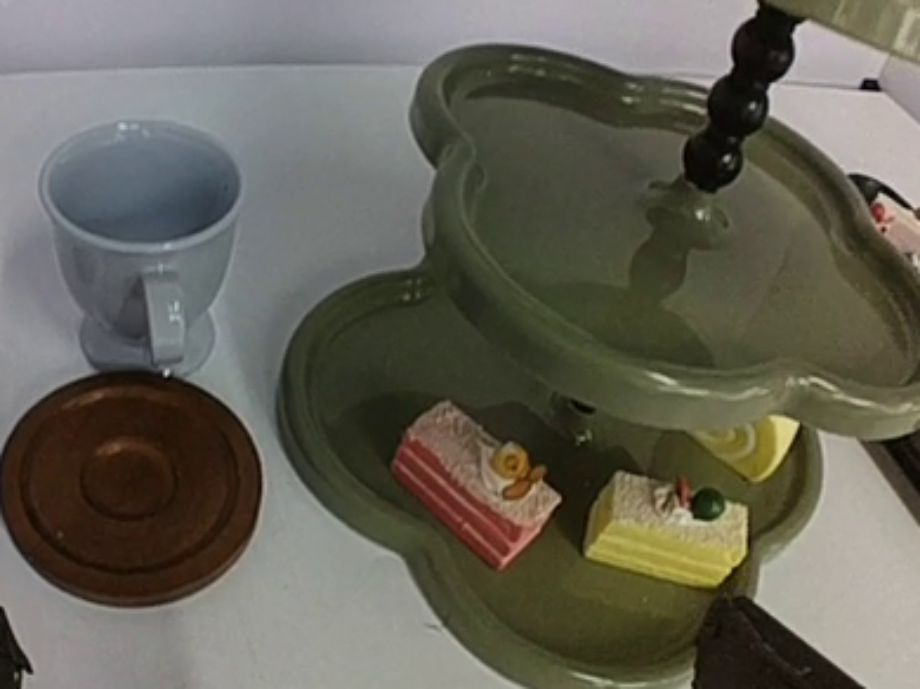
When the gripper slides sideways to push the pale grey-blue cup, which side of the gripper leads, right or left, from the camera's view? left
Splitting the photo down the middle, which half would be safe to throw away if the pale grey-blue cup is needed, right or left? right
